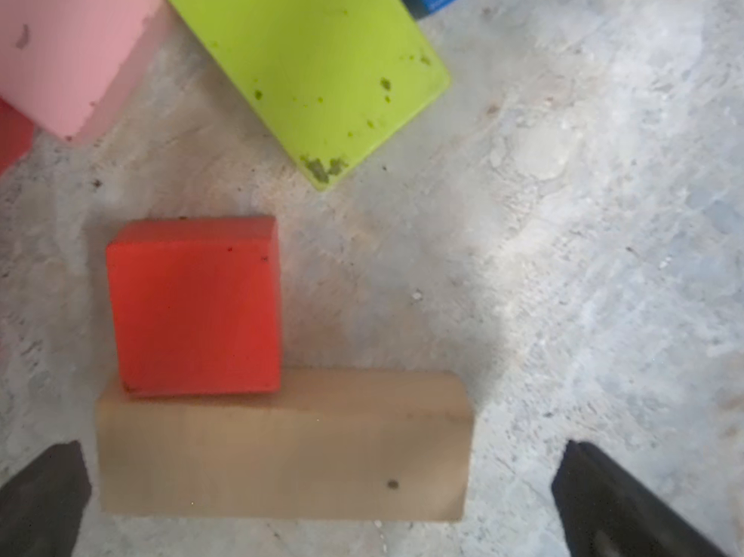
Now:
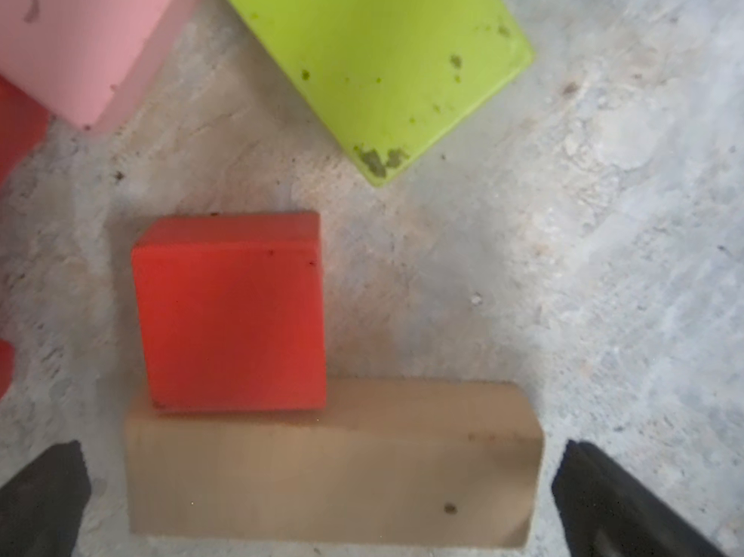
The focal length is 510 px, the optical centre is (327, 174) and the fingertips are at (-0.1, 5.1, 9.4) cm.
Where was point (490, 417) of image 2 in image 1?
[427, 398]
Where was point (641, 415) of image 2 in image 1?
[567, 402]
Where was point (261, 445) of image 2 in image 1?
[221, 425]
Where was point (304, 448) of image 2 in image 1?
[260, 428]
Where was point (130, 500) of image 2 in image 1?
[102, 482]
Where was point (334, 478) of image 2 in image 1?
[287, 456]
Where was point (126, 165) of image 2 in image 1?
[103, 173]
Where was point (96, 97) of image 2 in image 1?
[78, 113]
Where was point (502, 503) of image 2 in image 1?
[438, 478]
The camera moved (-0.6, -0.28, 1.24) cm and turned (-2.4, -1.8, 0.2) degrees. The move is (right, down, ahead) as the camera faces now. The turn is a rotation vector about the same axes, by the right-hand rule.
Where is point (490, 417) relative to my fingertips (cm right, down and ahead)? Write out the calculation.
Same point in image 1: (427, 398)
Lens distortion: small
With the camera's turn undone = (427, 398) rotated by (2.4, 1.8, -0.2) degrees = (443, 374)
Shift in x = 443 - 490 = -47 px
Pixels from centre = 443 - 327 = 116 px
Depth = (focal length * move right - pixels from centre * move ahead) / shift = (510 * (-0.6) - 116 * 1.24) / (-47) = (-306 - 143.84) / (-47) = -449.84 / (-47) = 9.6 cm
Right of the camera ≈ 3.1 cm
Down from the camera ≈ 4.3 cm
Offset = (right, down, depth) - fingertips = (3.1, 4.3, 9.6) - (-0.1, 5.1, 9.4) = (3.2, -0.8, 0.2) cm
Would closing now pinch that exact spot? maybe
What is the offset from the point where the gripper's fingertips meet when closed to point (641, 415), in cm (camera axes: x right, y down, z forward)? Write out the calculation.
Same point in image 1: (567, 402)
Lens distortion: small
With the camera's turn undone = (567, 402) rotated by (2.4, 1.8, -0.2) degrees = (583, 379)
Shift in x = 583 - 641 = -58 px
Pixels from centre = 583 - 327 = 256 px
Depth = (focal length * move right - pixels from centre * move ahead) / shift = (510 * (-0.6) - 256 * 1.24) / (-58) = (-306 - 317.44) / (-58) = -623.44 / (-58) = 10.7 cm
Right of the camera ≈ 6.6 cm
Down from the camera ≈ 4.7 cm
Offset = (right, down, depth) - fingertips = (6.6, 4.7, 10.7) - (-0.1, 5.1, 9.4) = (6.7, -0.4, 1.3) cm
Would closing now pinch that exact spot? no
